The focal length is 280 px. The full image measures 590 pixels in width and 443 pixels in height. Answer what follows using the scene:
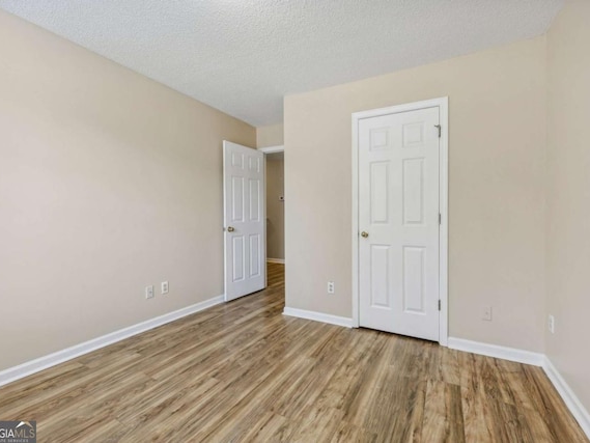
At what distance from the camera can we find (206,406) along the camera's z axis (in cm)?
167

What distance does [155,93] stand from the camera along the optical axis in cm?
288

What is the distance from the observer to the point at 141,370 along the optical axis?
6.76 ft

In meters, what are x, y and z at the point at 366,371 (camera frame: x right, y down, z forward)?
(0.52, 1.08, 1.99)

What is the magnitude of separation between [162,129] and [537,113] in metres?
3.33

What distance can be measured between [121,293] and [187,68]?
2.16 meters

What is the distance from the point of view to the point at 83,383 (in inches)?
75.4

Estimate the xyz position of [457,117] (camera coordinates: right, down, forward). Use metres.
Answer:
(1.37, -0.87, 2.31)

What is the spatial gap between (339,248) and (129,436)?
6.91 ft

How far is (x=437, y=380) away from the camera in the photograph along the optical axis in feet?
6.14

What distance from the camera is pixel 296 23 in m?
1.96

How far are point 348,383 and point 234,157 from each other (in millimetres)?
2882

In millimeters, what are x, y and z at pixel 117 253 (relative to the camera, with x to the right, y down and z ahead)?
(-1608, 293, 2582)

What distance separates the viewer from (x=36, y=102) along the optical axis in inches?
81.1

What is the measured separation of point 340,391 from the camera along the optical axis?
178 cm

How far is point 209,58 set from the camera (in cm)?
243

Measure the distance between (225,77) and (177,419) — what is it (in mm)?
2781

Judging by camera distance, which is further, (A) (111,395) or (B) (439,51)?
(B) (439,51)

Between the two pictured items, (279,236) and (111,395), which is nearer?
(111,395)

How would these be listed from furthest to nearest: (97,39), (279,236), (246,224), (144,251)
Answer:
(279,236) → (246,224) → (144,251) → (97,39)

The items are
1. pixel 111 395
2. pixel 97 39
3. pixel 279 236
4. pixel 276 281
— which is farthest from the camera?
pixel 279 236

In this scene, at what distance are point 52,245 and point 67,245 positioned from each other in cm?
10

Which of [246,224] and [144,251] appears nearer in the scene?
[144,251]
